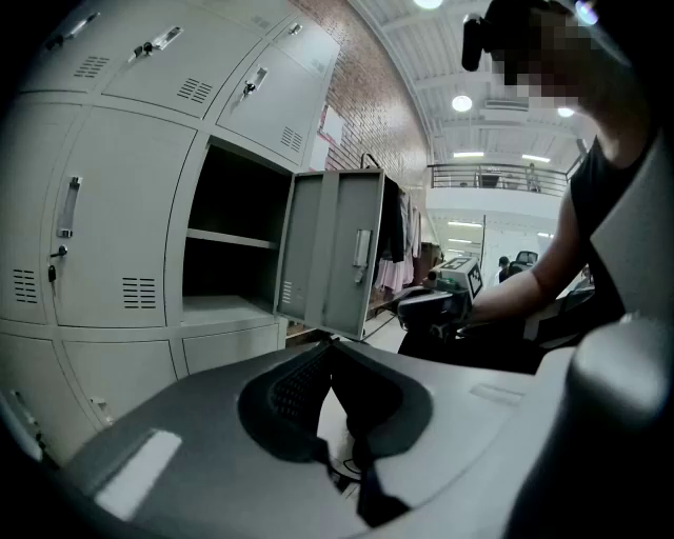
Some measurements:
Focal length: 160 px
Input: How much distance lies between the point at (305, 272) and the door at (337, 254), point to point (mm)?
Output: They're about 101 mm apart.
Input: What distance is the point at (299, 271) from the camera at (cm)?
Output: It's about 43.2 cm away.
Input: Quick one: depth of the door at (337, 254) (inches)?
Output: 15.7 in from the camera.
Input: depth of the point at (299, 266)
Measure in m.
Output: Roughly 0.432 m from the viewpoint.
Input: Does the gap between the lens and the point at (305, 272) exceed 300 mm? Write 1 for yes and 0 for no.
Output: 1
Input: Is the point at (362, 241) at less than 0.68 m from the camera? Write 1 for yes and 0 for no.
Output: 1
